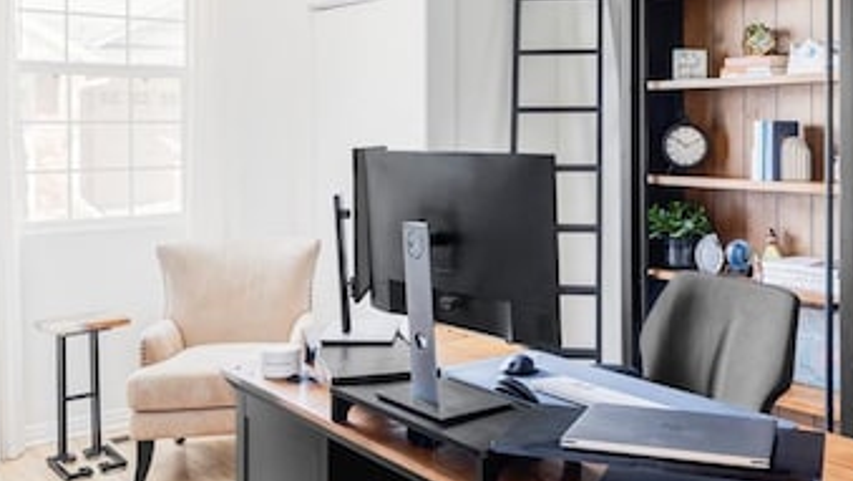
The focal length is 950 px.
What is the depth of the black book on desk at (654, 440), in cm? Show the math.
Endpoints: (570, 425), (774, 445)
True size ≈ 34.8 cm
Size in pixels = √((774 - 570)² + (445 - 425)²) = 205 px
Distance from the camera = focal length × true size / size in pixels = 950 × 34.8 / 205 = 161.3 cm
